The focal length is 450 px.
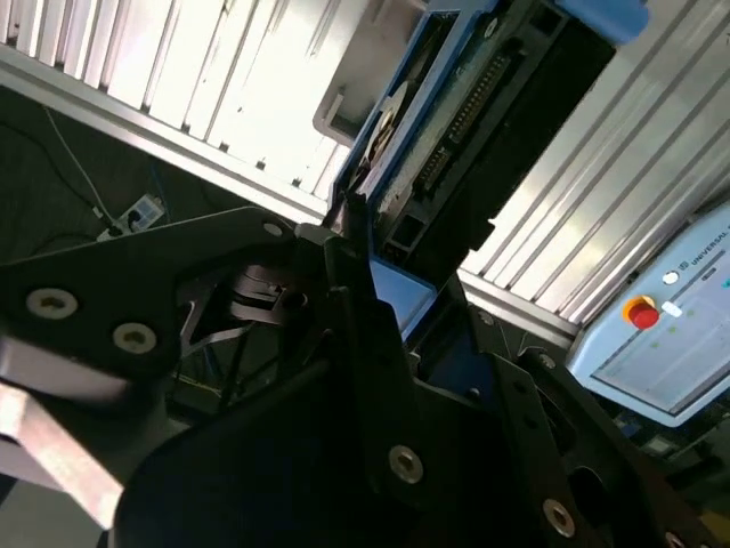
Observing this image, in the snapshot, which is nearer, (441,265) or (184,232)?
(184,232)

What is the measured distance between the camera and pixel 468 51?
11.5 cm

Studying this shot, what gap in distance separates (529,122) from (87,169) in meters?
1.475

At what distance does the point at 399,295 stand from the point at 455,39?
72 millimetres

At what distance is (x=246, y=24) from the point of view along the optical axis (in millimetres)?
399

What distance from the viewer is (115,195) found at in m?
1.330

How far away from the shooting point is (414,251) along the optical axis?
0.119m

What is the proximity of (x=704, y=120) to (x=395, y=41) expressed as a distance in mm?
323

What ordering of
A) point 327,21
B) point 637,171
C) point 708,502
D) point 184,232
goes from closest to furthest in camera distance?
point 184,232 → point 327,21 → point 637,171 → point 708,502

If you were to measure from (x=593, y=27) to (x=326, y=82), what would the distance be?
367 millimetres

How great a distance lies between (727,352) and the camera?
1.842 feet

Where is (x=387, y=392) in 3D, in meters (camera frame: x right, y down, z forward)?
(0.004, 0.020, 0.075)

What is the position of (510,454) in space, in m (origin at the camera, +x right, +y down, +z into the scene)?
(0.025, 0.031, 0.077)

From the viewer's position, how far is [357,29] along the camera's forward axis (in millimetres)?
400

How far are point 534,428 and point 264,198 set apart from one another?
431mm

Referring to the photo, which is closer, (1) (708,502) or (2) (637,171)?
(2) (637,171)

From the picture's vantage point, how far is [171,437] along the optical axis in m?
0.066

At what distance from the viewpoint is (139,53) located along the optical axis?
0.407 m

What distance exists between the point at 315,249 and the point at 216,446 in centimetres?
5.9

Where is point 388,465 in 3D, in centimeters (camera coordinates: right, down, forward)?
(0.4, 2.6, 6.2)

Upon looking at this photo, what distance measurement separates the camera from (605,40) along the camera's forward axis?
0.092 m

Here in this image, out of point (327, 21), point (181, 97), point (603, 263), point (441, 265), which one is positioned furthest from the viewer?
point (603, 263)

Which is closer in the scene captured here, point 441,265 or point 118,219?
point 441,265
